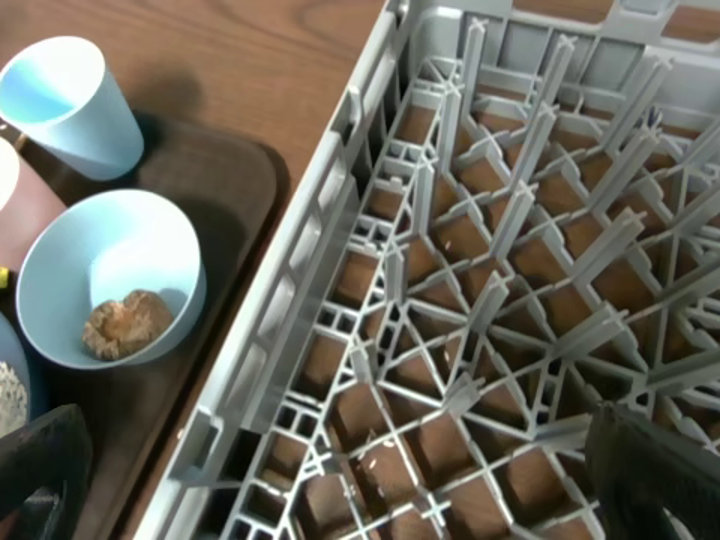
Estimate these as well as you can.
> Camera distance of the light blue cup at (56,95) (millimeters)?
approx. 355 mm
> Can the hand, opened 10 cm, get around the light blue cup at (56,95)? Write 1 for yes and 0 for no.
1
